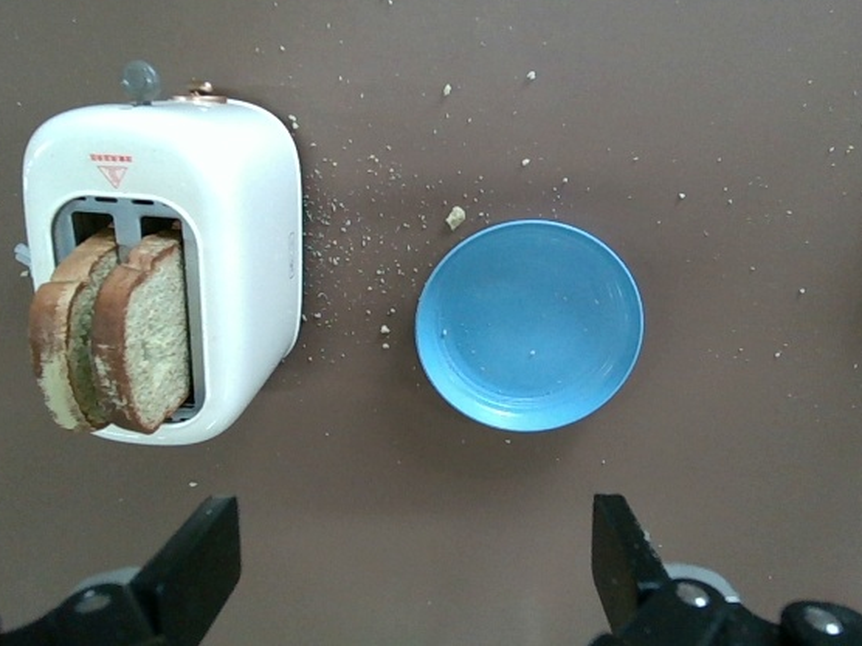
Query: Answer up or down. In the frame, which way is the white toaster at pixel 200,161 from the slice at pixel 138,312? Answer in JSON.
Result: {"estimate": "up"}
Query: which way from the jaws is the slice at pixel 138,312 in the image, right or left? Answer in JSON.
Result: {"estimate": "left"}
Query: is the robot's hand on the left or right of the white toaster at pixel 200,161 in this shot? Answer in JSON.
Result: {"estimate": "right"}
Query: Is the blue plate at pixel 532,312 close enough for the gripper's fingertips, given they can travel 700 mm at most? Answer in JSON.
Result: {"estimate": true}
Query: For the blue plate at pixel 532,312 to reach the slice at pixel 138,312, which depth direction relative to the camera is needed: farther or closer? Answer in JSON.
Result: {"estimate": "closer"}
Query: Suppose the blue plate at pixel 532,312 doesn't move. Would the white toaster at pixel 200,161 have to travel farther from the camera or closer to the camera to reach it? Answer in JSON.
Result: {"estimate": "farther"}
